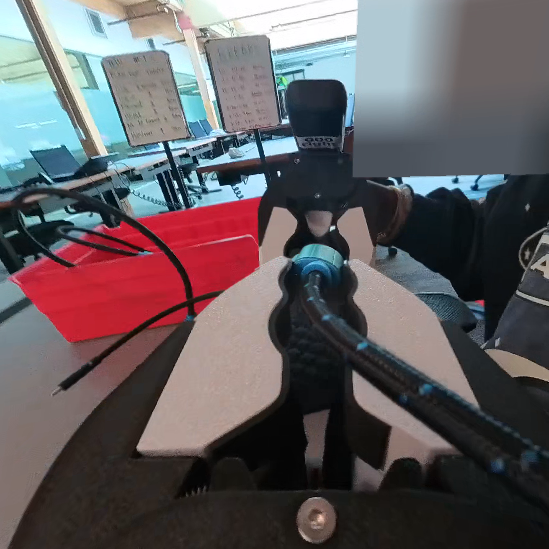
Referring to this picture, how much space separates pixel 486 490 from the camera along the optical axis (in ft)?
0.17

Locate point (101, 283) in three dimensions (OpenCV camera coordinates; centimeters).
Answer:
(-19.3, 1.3, 42.3)

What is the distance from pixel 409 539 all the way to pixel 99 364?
429 millimetres

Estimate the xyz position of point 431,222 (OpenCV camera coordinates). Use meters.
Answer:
(0.175, -0.055, 0.349)

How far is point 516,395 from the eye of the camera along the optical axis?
6.5cm

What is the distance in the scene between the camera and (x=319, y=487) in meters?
0.21

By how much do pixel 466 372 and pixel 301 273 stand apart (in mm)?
67

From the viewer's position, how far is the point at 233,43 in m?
1.37

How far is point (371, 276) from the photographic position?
11.0cm

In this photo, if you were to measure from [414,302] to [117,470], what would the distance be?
81mm

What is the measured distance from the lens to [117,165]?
131.54 inches

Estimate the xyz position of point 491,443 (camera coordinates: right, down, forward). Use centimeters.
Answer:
(4.1, 3.2, 5.7)

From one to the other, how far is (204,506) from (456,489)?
41mm

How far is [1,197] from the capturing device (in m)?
2.35

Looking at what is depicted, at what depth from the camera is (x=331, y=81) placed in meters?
0.24

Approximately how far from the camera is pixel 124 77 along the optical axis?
1463 millimetres
